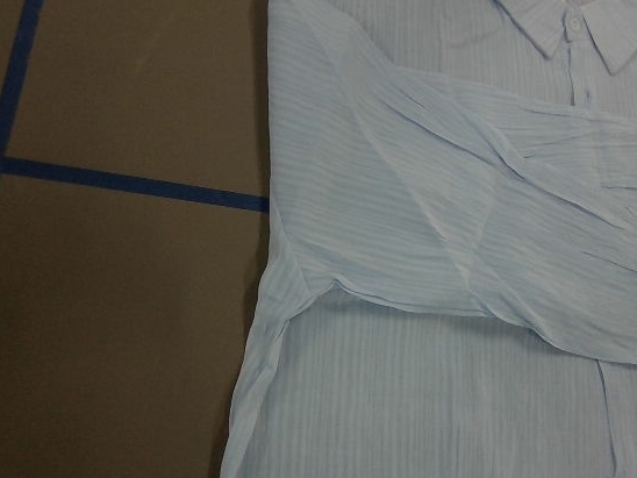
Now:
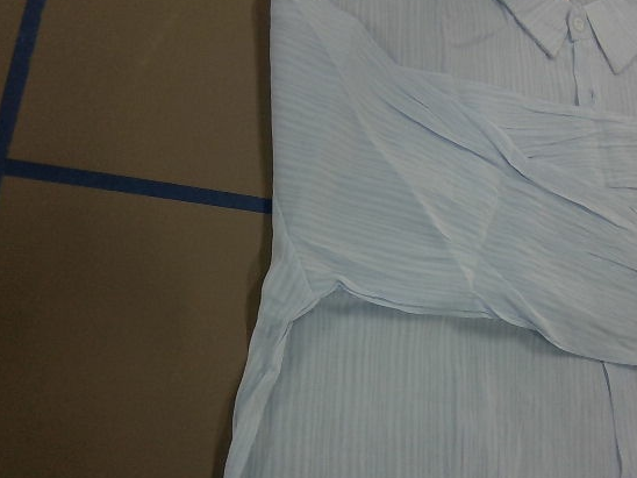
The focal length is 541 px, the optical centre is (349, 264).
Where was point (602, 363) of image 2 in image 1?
[597, 361]
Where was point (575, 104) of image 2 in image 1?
[571, 104]
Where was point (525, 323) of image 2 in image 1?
[521, 322]
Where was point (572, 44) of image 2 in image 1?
[568, 45]
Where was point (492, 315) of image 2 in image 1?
[488, 314]
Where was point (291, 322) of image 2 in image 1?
[287, 320]
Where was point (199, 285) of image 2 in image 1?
[196, 283]
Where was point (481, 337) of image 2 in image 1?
[477, 336]
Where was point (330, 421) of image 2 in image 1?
[327, 419]
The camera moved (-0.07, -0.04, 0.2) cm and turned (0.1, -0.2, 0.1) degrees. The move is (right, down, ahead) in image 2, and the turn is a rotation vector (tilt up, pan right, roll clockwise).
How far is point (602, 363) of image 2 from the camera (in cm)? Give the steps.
Match in image 1: (597, 361)
Lens distortion: small
Corrected for the turn = (597, 361) rotated by (-0.1, 0.2, -0.1) degrees = (600, 362)
Disparity in x = 600 − 602 = -2 px, too small to triangulate
Depth ≈ 38.0 cm
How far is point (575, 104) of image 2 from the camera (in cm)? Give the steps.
Match in image 1: (571, 104)
Lens distortion: small
Corrected for the turn = (571, 104) rotated by (-0.1, 0.2, -0.1) degrees = (573, 104)
Disparity in x = 573 − 575 = -2 px, too small to triangulate
Depth ≈ 43.4 cm
